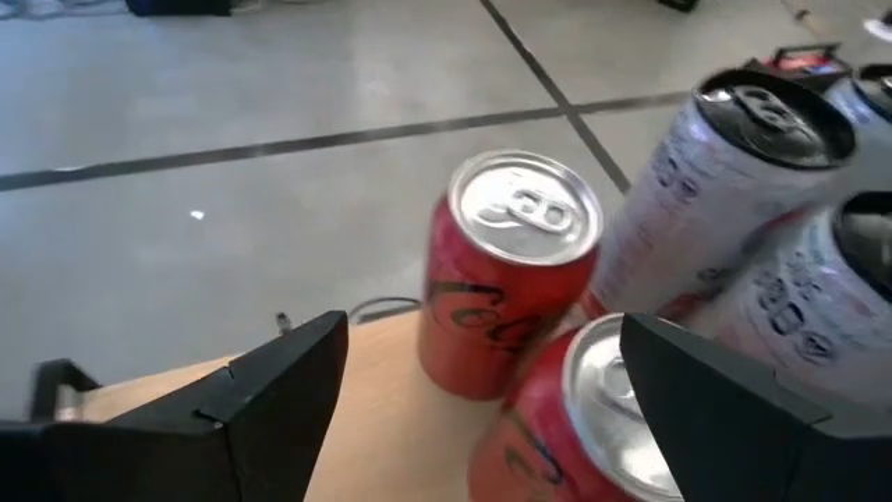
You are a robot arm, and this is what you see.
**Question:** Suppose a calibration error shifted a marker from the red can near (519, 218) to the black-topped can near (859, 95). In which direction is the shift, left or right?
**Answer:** right

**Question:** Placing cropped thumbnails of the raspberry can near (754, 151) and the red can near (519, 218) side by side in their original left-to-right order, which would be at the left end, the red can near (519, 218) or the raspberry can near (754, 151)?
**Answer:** the red can

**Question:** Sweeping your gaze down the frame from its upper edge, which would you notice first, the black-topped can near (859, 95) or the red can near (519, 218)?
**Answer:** the black-topped can

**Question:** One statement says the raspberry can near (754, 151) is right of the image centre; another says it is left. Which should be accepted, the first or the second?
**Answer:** the first

